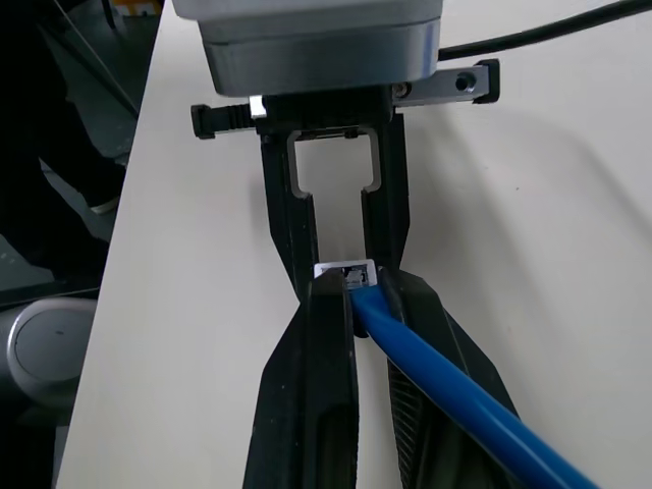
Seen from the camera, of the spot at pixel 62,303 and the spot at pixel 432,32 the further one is the spot at pixel 62,303.
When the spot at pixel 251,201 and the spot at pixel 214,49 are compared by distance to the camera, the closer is the spot at pixel 214,49.
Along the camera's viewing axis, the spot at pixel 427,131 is 9 inches out.
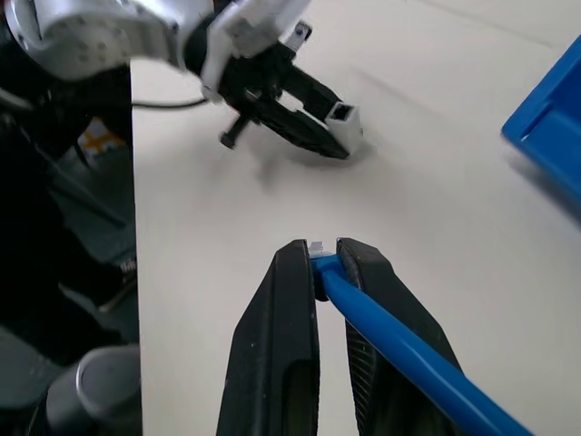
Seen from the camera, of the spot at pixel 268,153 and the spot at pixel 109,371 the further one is the spot at pixel 109,371.
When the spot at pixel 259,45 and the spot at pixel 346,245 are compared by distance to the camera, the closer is the spot at pixel 346,245.
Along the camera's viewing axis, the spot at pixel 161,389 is 8 inches out.
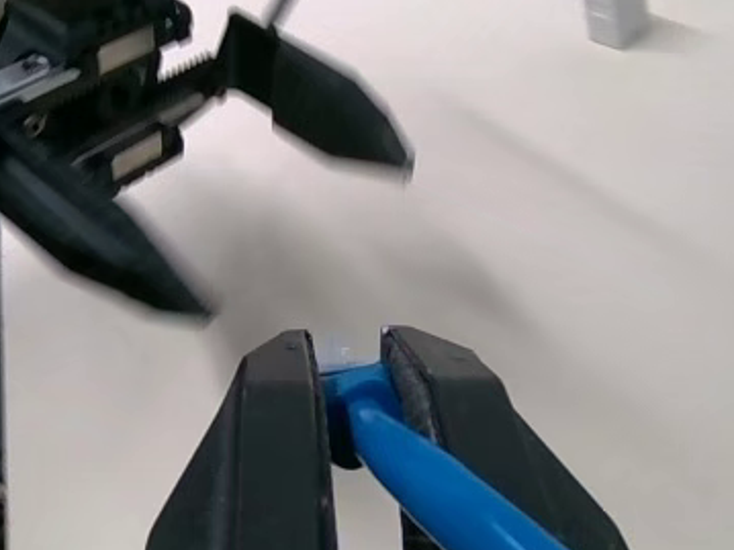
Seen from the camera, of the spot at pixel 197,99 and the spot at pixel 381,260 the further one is the spot at pixel 381,260.
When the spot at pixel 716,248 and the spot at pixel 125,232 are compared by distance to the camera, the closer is the spot at pixel 125,232.
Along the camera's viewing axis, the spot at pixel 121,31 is 8 inches out.
